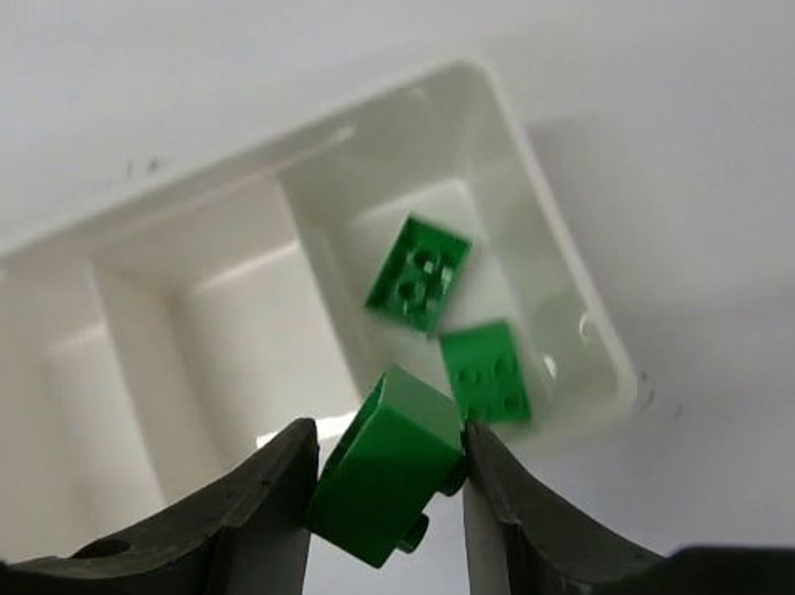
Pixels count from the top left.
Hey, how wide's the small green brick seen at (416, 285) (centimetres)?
I'd put it at 3.2 centimetres.
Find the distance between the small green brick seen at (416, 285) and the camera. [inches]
Around 11.4 inches.
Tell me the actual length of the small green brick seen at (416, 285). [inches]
It's about 1.9 inches long.
